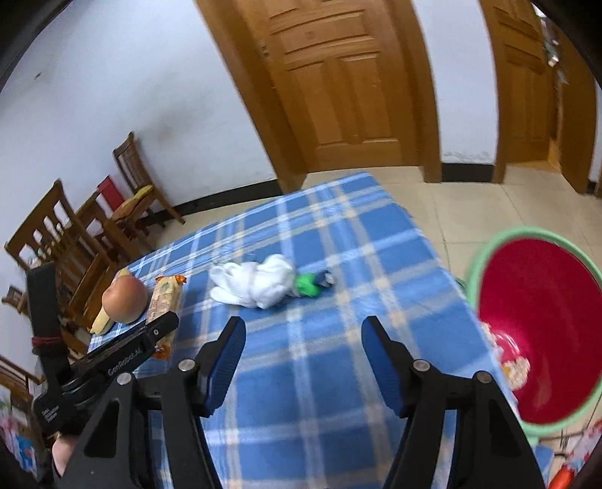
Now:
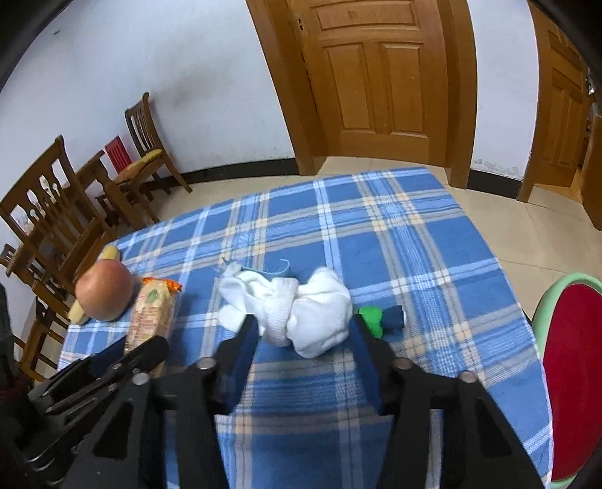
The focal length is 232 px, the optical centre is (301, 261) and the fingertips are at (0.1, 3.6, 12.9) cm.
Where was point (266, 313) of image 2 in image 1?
[236, 283]
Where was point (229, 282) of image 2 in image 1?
[216, 269]
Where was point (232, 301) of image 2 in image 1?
[219, 283]
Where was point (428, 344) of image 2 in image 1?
[354, 295]
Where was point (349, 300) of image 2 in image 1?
[291, 271]
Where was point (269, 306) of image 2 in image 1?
[239, 278]
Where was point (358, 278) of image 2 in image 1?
[303, 259]
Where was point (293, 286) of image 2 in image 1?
[253, 265]
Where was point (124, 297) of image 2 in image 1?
[142, 303]
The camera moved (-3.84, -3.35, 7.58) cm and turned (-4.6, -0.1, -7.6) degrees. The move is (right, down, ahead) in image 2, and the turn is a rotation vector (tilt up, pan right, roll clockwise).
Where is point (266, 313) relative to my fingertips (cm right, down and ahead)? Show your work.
Match in image 1: (236, 283)
Lens distortion: small
With the camera's turn undone = (236, 283) rotated by (4.6, 0.1, 7.6) degrees = (236, 256)
Parallax in y = 256 - 313 = -57 px
Pixels from centre = 256 - 261 = -5 px
Depth = (focal length · move down - pixels from centre · move ahead) / parallax = (232 · (-3.35) - (-5) · 7.58) / (-57) = (-777.2 - (-37.9)) / (-57) = -739.3 / (-57) = 13.0 cm
Right of the camera = (x - centre x) · depth / focal length = (266 - 301) · 13.0 / 232 = -2.0 cm
Down from the camera = (y - centre y) · depth / focal length = (313 - 261) · 13.0 / 232 = 2.9 cm
From the fingertips = (right, down, depth) - fingertips = (-2.0, 2.9, 13.0) - (0.1, 3.6, 12.9) = (-2.1, -0.7, 0.1) cm
Between the fingers? maybe
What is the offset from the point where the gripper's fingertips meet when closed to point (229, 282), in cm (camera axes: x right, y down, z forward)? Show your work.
Match in image 1: (216, 269)
Lens distortion: small
With the camera's turn undone = (216, 269) rotated by (4.6, 0.1, 7.6) degrees = (217, 239)
Parallax in y = 239 - 282 = -43 px
Pixels from centre = 239 - 261 = -22 px
Depth = (focal length · move down - pixels from centre · move ahead) / parallax = (232 · (-3.35) - (-22) · 7.58) / (-43) = (-777.2 - (-166.76)) / (-43) = -610.44 / (-43) = 14.2 cm
Right of the camera ≈ -4.6 cm
Down from the camera ≈ 1.4 cm
From the fingertips = (right, down, depth) - fingertips = (-4.6, 1.4, 14.2) - (0.1, 3.6, 12.9) = (-4.7, -2.2, 1.3) cm
Between the fingers? no
